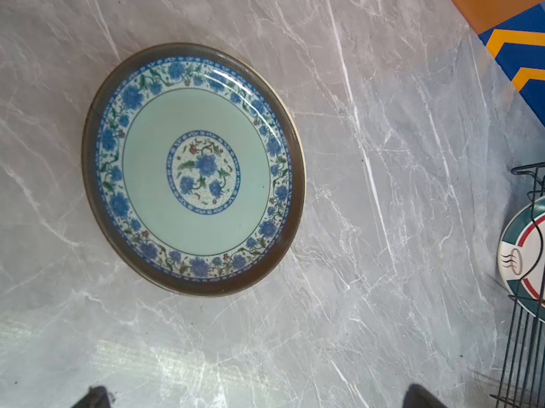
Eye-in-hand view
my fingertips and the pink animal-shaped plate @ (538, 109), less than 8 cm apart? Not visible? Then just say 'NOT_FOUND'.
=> NOT_FOUND
